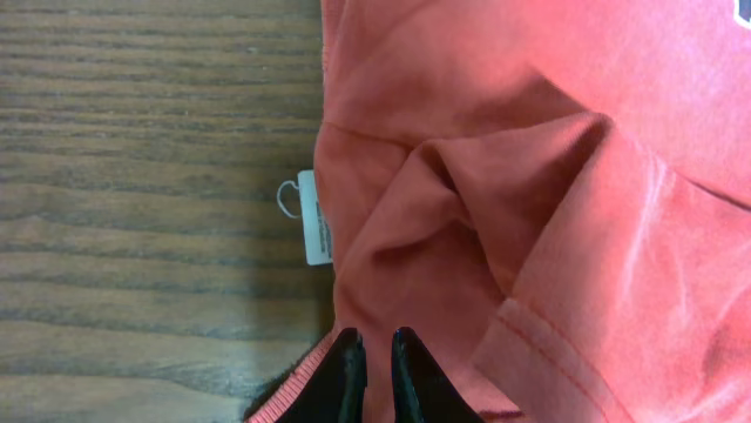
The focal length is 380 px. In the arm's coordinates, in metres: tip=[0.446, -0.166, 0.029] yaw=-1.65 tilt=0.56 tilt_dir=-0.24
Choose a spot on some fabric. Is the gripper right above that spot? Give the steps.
Fabric: pixel (533, 148)
Spot straight below the gripper: (368, 331)
Error right in the picture ≈ 0.049 m
Error up in the picture ≈ 0.055 m
Picture right, in the arm's axes = (cos(yaw), sin(yaw)) = (cos(-1.65), sin(-1.65)) = (-0.079, -0.997)
Picture up, in the arm's axes = (-sin(yaw), cos(yaw)) = (0.997, -0.079)
Move = error right × picture right + error up × picture up = 0.049 × (-0.079, -0.997) + 0.055 × (0.997, -0.079) = (0.051, -0.053) m
New position = tip + move = (0.446, -0.166) + (0.051, -0.053) = (0.497, -0.219) m
Length of the move = √(0.051² + (-0.053)²) = 0.074 m
Lined up (within 0.02 m)? 0.074 ≥ 0.02, so no
